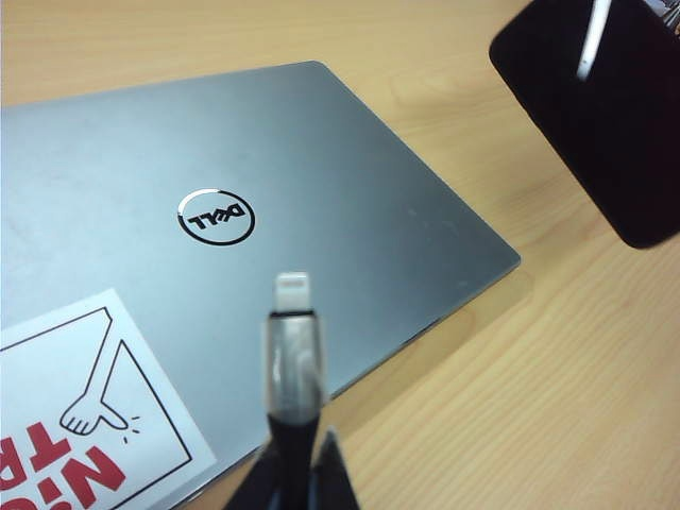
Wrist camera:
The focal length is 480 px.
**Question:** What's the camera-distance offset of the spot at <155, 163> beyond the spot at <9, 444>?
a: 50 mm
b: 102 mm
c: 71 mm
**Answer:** b

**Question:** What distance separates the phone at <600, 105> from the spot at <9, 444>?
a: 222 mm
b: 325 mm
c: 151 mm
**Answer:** b

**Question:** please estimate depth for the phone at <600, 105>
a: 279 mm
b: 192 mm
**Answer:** a

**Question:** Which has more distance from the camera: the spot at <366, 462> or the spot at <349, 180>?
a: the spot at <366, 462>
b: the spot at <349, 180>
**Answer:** b

